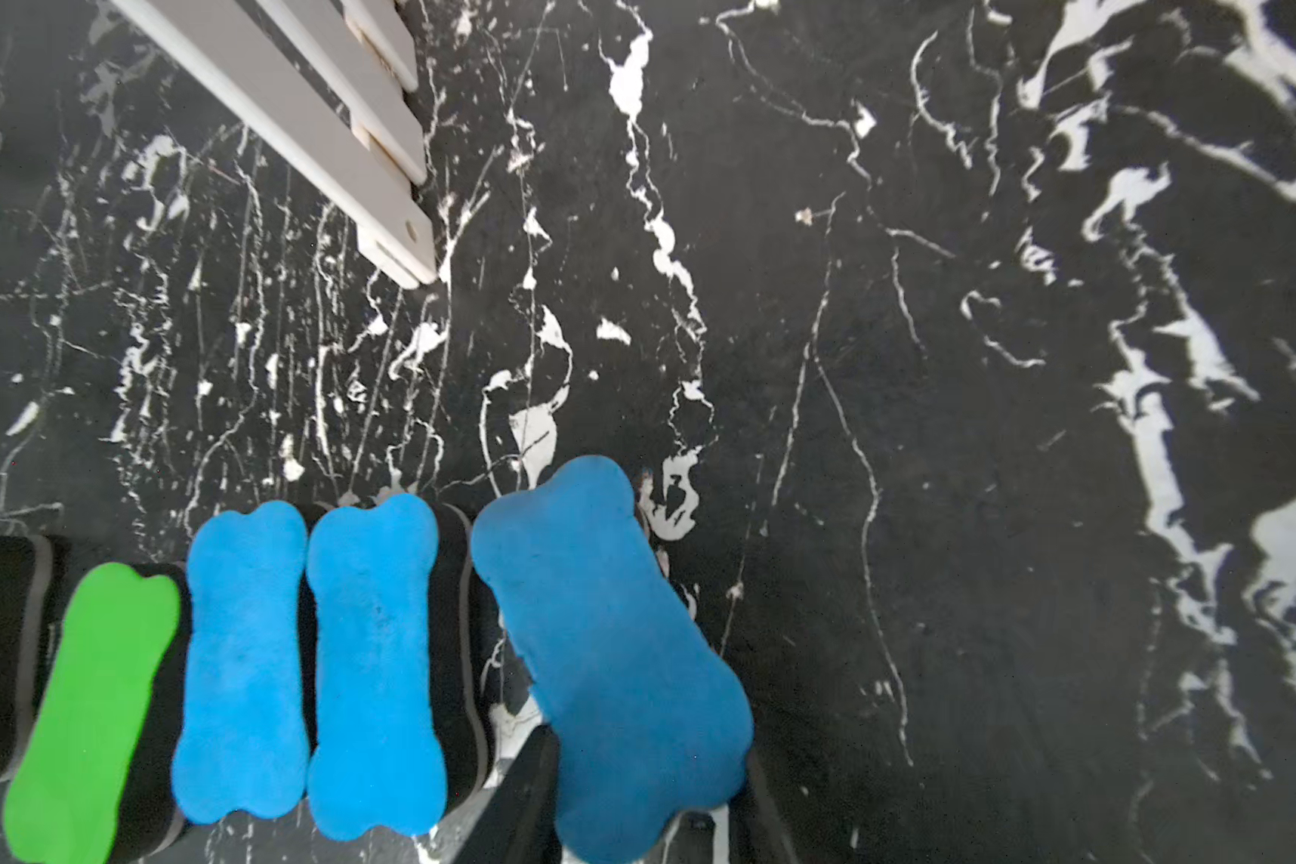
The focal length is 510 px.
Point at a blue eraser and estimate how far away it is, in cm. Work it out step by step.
Pixel: (639, 696)
Endpoints: (509, 495), (677, 811)
Apparent size = sqrt((677 - 509)^2 + (811 - 495)^2) = 358 px
Physical size ≈ 6.8 cm
Depth = focal length * physical size / apparent size = 510 * 6.8 / 358 = 9.7 cm
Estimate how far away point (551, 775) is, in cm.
8.2
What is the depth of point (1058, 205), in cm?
12.6
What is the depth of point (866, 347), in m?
0.129
